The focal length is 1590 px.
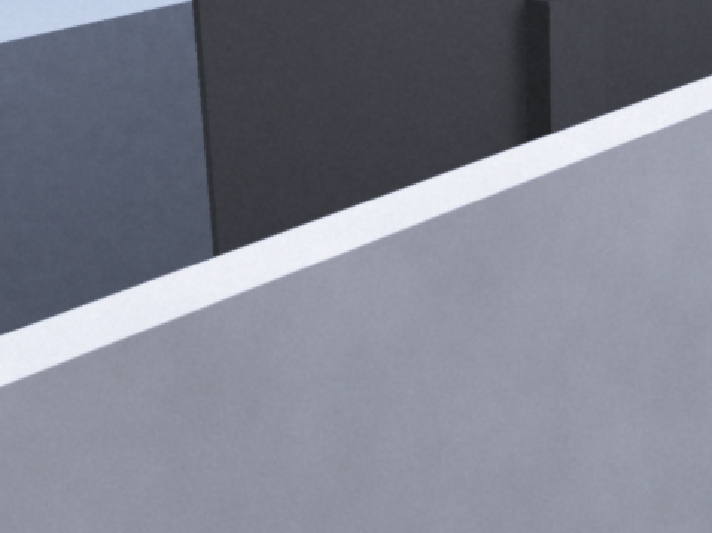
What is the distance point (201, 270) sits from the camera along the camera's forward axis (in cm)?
32.3

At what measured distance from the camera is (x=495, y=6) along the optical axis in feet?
3.807

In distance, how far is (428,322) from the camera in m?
0.354

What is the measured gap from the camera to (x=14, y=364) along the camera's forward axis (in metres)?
0.280

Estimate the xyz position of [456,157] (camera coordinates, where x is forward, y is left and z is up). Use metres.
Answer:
(1.172, -0.074, 0.080)

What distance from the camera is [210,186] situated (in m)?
1.051

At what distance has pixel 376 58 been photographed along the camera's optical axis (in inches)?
43.52

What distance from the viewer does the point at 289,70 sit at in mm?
1063

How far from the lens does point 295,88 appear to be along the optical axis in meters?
1.070

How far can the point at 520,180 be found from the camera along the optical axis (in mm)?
371
